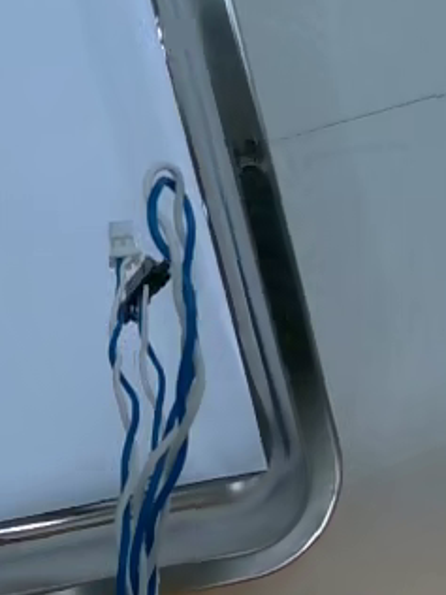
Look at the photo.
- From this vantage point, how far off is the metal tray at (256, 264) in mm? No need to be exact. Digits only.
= 232
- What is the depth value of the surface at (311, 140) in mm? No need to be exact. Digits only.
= 257
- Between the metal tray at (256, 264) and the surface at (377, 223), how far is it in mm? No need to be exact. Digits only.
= 53
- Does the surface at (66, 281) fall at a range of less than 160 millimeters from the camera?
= no
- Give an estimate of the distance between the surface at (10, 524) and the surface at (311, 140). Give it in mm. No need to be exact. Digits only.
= 179
